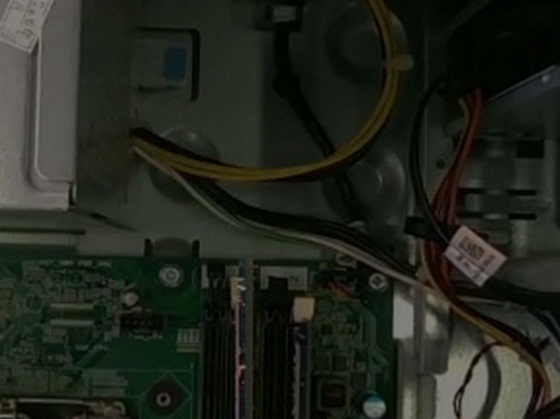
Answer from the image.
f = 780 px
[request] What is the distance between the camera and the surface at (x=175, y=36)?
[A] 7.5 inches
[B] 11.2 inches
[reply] [B]
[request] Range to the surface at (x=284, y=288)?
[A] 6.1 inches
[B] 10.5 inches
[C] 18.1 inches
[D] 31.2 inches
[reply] [B]
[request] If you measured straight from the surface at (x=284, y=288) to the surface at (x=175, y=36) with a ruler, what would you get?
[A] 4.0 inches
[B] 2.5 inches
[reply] [A]
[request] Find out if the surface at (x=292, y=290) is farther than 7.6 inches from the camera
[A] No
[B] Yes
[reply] [B]
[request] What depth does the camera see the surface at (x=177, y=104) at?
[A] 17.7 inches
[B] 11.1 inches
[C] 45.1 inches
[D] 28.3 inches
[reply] [B]
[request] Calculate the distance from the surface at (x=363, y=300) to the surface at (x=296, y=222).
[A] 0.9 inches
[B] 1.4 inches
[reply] [B]
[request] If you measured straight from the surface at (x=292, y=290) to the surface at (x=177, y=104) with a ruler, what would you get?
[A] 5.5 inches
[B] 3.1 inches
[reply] [B]
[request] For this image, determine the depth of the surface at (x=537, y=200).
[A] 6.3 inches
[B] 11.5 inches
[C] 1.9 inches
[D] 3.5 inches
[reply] [B]
